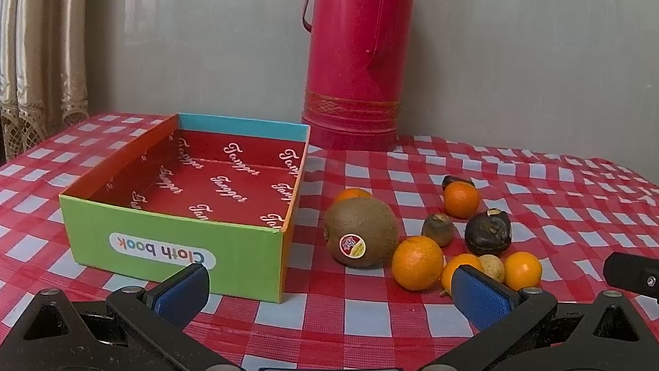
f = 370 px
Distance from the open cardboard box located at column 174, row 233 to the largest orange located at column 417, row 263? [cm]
My estimate is 16.2 cm.
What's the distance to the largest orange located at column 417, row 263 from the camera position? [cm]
Looks like 24.8 cm.
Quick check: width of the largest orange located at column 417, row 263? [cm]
About 3.8 cm across.
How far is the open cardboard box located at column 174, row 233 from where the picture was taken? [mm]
Estimated at 211 mm.
